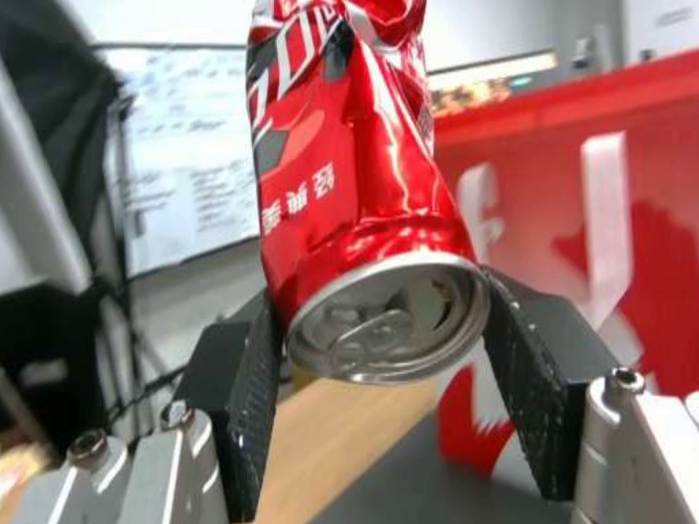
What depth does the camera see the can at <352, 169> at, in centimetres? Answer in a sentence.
Measured from the camera, the can at <352, 169> is 11.5 centimetres away.

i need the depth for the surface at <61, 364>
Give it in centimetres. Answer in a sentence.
In camera coordinates, the surface at <61, 364> has a depth of 211.0 centimetres.

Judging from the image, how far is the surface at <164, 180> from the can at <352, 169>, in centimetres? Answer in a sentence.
The straight-line distance between the surface at <164, 180> and the can at <352, 169> is 246.8 centimetres.

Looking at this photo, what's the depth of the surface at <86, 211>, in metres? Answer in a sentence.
Looking through the camera, the surface at <86, 211> is about 1.031 metres away.

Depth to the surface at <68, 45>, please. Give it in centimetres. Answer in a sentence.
In this image, the depth of the surface at <68, 45> is roughly 105.6 centimetres.

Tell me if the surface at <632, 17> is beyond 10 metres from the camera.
No.

